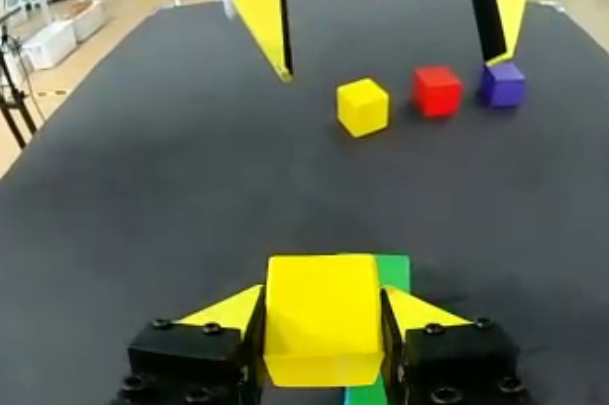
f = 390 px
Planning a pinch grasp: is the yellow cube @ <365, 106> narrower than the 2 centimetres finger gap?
no
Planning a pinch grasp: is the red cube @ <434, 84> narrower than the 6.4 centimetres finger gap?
yes
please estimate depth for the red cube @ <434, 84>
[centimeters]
30.9 centimetres
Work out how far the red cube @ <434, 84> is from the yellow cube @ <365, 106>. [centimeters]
6.3 centimetres
